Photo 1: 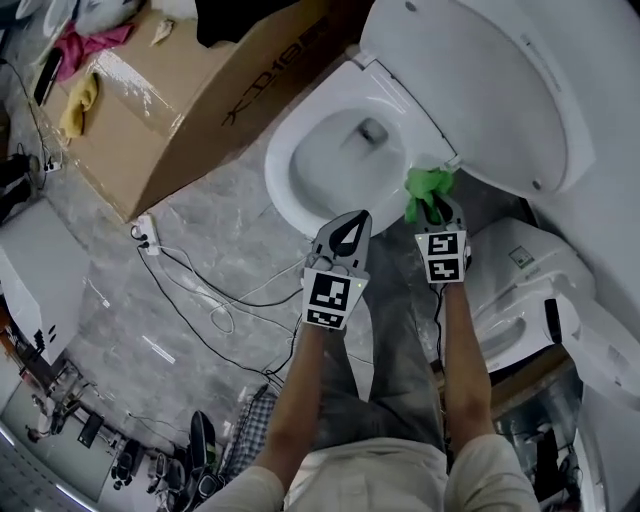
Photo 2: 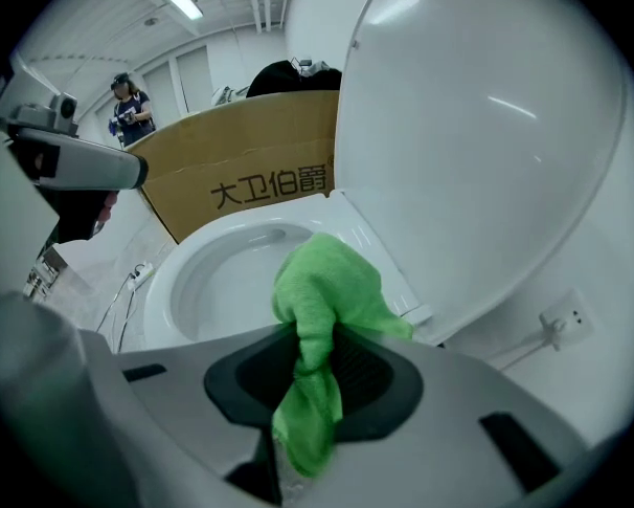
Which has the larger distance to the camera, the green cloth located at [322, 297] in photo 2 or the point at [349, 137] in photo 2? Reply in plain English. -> The point at [349, 137] in photo 2 sits farther back.
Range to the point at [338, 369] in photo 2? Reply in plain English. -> The depth is 0.096 m.
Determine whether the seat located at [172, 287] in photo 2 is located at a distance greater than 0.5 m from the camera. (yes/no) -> No
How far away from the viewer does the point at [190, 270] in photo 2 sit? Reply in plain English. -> Estimated at 0.279 m.
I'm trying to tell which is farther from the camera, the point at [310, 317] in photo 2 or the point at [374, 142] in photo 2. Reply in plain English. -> That's the point at [374, 142] in photo 2.
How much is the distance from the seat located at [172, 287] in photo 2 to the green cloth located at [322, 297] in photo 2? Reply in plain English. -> The distance is about 0.297 m.
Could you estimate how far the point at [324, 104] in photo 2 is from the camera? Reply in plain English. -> I'd say 0.289 m.
